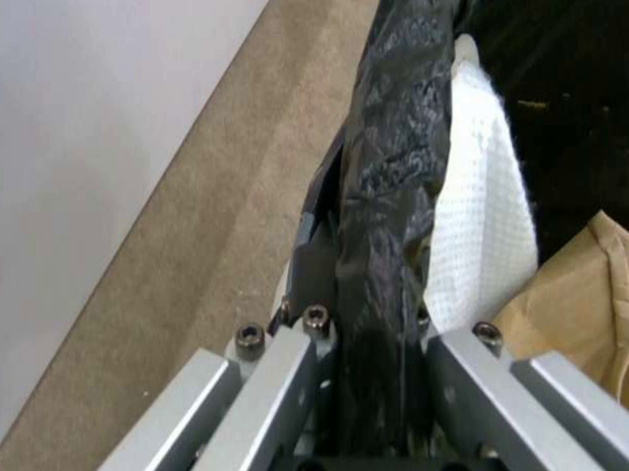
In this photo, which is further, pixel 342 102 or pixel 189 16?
pixel 342 102

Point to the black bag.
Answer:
(382, 219)

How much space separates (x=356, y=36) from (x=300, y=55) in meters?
0.17

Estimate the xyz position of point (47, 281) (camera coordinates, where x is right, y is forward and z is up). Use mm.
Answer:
(-321, 398, -42)

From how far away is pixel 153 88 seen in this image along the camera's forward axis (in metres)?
0.47

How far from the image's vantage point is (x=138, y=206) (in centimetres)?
53.0

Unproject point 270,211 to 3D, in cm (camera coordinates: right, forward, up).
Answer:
(-7.7, 59.5, 3.3)

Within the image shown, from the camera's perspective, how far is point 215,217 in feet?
1.86

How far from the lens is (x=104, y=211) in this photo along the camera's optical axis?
45.5cm

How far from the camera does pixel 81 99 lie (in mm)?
362

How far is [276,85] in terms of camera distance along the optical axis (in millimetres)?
706

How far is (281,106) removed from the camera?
68.9 centimetres

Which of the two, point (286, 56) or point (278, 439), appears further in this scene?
point (286, 56)

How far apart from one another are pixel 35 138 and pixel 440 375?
0.40 meters

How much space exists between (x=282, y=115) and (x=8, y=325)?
19.28 inches

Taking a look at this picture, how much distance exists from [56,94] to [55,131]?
0.100ft

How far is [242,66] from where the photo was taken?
2.313 feet

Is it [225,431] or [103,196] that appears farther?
[103,196]
